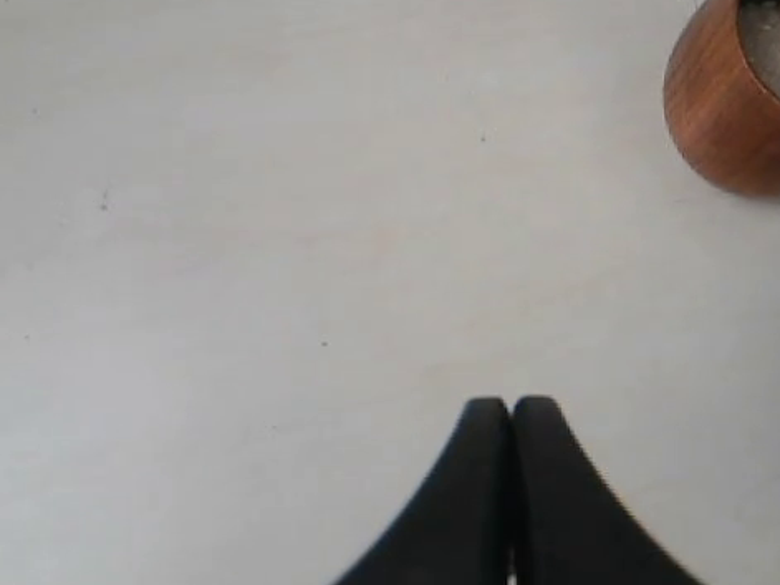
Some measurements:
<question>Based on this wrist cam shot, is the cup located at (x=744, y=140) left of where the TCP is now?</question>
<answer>No</answer>
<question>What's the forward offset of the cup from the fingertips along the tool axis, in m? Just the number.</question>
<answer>0.146</answer>
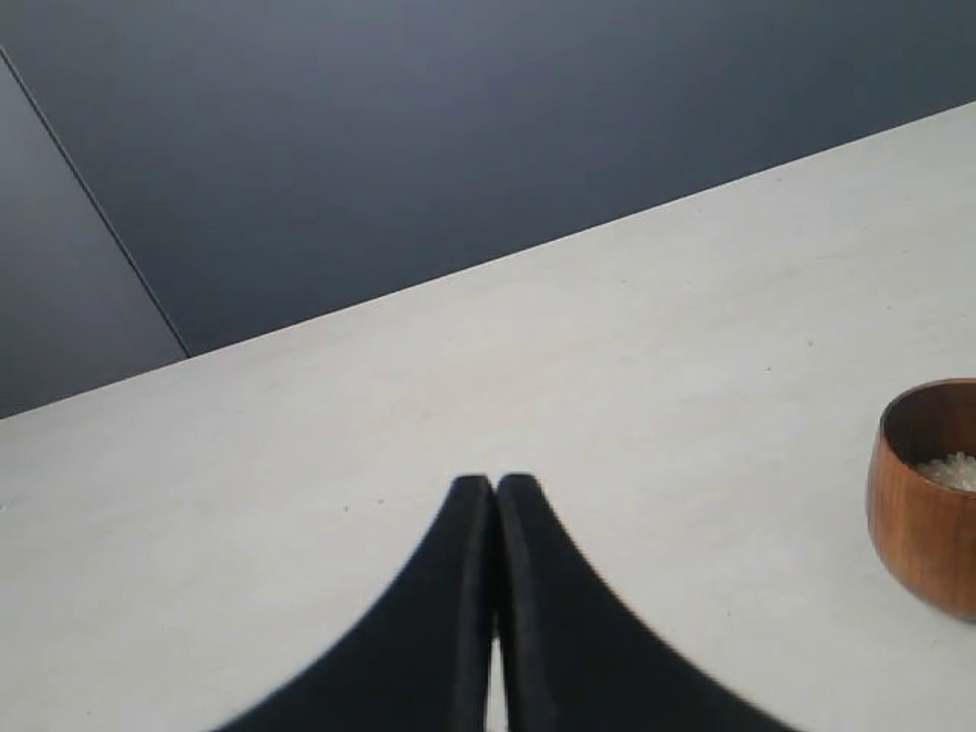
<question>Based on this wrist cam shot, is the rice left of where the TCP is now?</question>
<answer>No</answer>
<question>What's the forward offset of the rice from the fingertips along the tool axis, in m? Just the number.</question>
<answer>0.177</answer>
